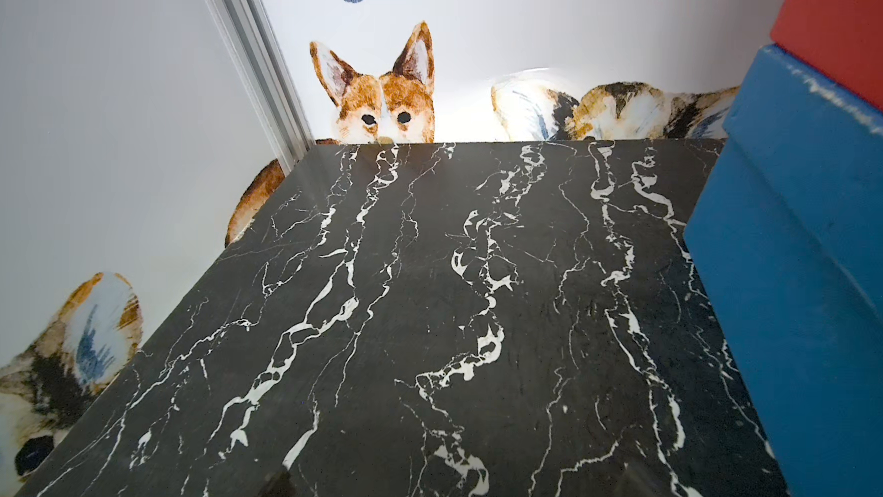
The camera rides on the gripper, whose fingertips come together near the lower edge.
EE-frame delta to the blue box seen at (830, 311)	Right: 15cm, up: 2cm and forward: 5cm.
